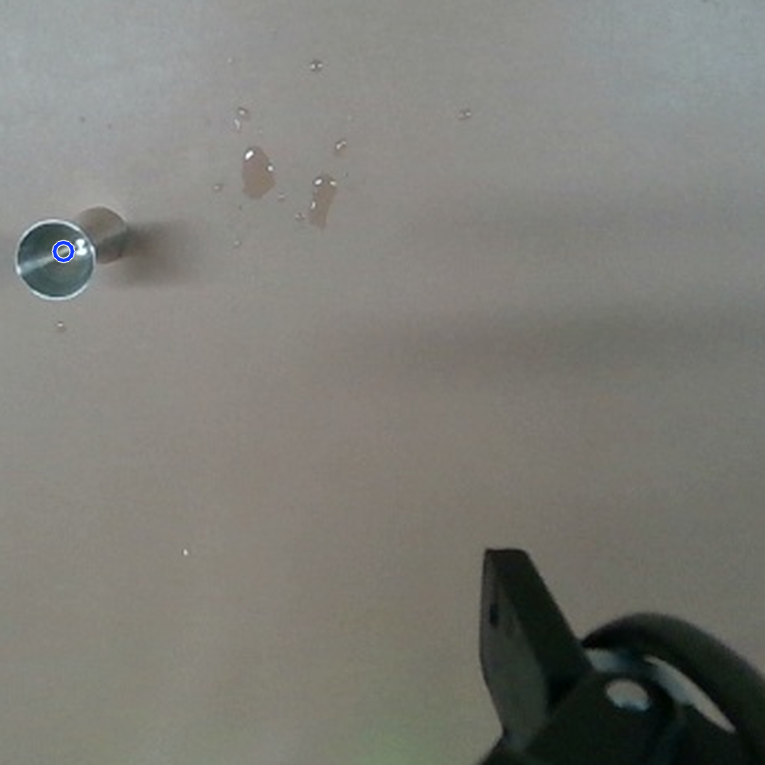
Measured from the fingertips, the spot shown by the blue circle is 0.395 m away.
